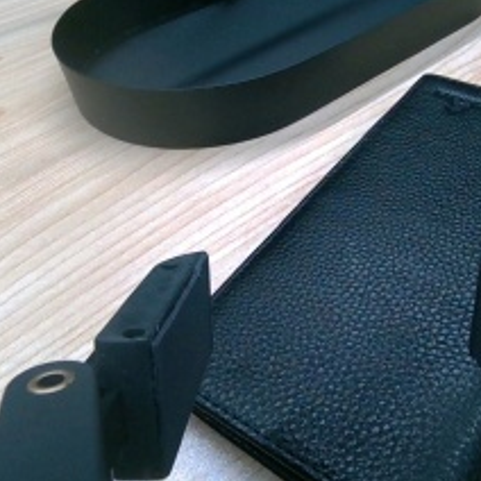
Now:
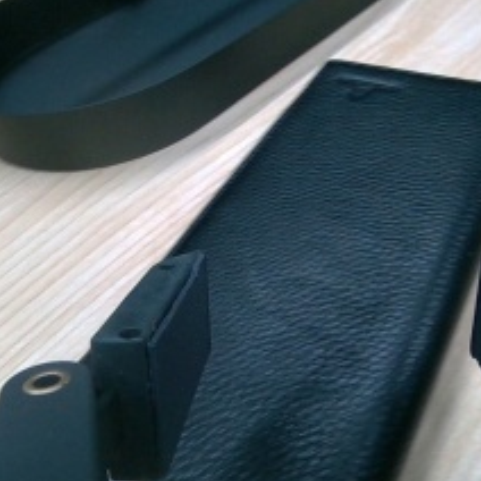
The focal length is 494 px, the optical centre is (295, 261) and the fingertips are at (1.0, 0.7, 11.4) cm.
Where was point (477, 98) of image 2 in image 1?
out of view
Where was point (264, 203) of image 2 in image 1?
[365, 198]
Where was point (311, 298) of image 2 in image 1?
[414, 291]
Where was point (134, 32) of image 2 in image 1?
[230, 27]
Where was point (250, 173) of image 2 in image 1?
[348, 170]
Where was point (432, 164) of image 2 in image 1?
out of view
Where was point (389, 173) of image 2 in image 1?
out of view
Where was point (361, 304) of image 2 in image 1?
[461, 303]
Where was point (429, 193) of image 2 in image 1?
out of view
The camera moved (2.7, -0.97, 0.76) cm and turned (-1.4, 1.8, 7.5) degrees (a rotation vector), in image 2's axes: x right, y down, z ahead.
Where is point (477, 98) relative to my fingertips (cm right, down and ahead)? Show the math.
Match in image 1: out of view, so can't triangulate
Depth by eye ~ 19.5 cm
Right of the camera = (x - centre x) * depth / focal length = (477 - 295) * 19.5 / 494 = 7.2 cm
Down from the camera = (y - centre y) * depth / focal length = (98 - 261) * 19.5 / 494 = -6.4 cm
From the fingertips = (right, down, depth) - fingertips = (7.2, -6.4, 19.5) - (1.0, 0.7, 11.4) = (6.2, -7.1, 8.1) cm
Would closing now pinch that exact spot? no
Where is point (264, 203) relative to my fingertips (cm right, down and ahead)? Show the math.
Match in image 1: (365, 198)
Lens distortion: small
With the camera's turn undone = (365, 198) rotated by (1.4, -1.8, -7.5) degrees = (340, 178)
Disparity in x = 340 - 264 = 76 px
Pixels from centre = 340 - 295 = 45 px
Depth = (focal length * move right - pixels from centre * move ahead) / disparity = (494 * 2.7 - 45 * 0.76) / 76 = (1333.8 - 34.2) / 76 = 1299.6 / 76 = 17.1 cm
Right of the camera = (x - centre x) * depth / focal length = (264 - 295) * 17.1 / 494 = -1.1 cm
Down from the camera = (y - centre y) * depth / focal length = (203 - 261) * 17.1 / 494 = -2.0 cm
From the fingertips = (right, down, depth) - fingertips = (-1.1, -2.0, 17.1) - (1.0, 0.7, 11.4) = (-2.1, -2.7, 5.7) cm
Would closing now pinch that exact spot? no
